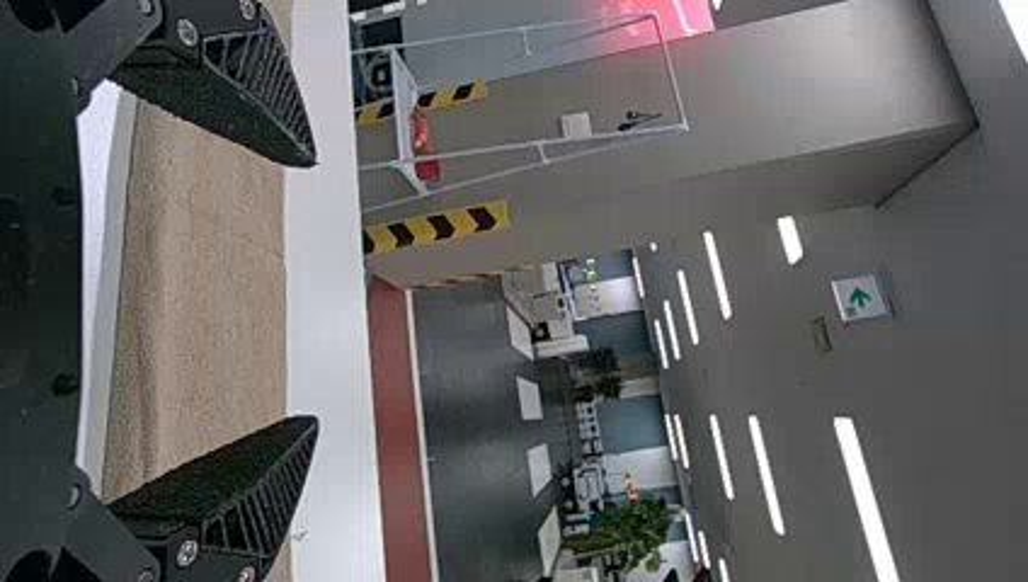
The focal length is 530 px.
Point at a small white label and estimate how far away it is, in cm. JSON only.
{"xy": [861, 304], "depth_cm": 282.6}
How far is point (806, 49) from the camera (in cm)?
223.0
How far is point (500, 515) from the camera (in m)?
4.61
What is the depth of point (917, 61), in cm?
213.6
